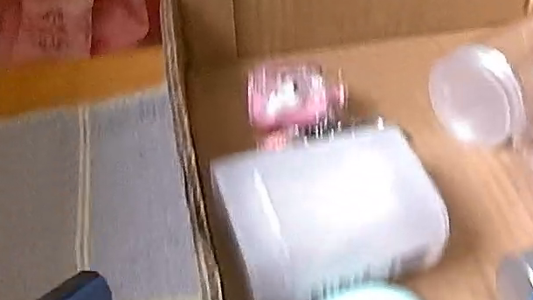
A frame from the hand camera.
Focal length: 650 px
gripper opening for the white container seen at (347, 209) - 8 cm
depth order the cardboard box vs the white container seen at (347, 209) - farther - the cardboard box
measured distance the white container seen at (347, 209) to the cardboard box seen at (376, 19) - 18 cm
